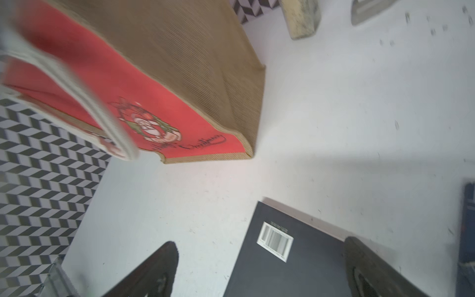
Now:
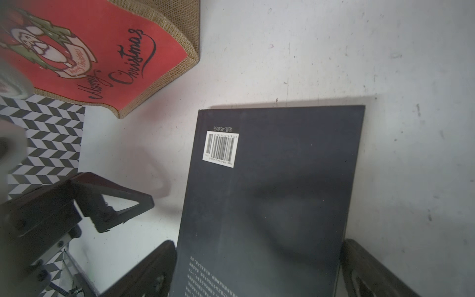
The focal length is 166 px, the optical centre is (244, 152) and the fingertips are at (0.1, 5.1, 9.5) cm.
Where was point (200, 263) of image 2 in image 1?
out of view
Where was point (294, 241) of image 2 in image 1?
out of view
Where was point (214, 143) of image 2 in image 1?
[270, 234]
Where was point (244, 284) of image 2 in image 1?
out of view
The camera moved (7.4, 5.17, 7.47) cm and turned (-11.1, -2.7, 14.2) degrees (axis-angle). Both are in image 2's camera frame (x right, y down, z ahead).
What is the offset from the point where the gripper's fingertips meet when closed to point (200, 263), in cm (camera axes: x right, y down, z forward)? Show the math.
In image 1: out of view, so can't triangulate
Depth by eye: about 13.8 cm
Right of the camera: about -3.7 cm
Down from the camera: about 8.6 cm
From the fingertips = (right, down, depth) - fingertips = (-3.7, 8.6, 13.8) - (0.1, 5.1, 9.5) = (-3.8, 3.5, 4.3) cm
If I closed now, would that point be between the fingertips? no
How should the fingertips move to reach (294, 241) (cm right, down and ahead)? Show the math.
In image 1: out of view, so can't triangulate
Depth by eye: about 9.7 cm
Right of the camera: about 2.9 cm
Down from the camera: about 4.8 cm
From the fingertips = (right, down, depth) - fingertips = (2.9, 4.8, 9.7) - (0.1, 5.1, 9.5) = (2.8, -0.3, 0.2) cm
If I closed now, would that point be between the fingertips? maybe
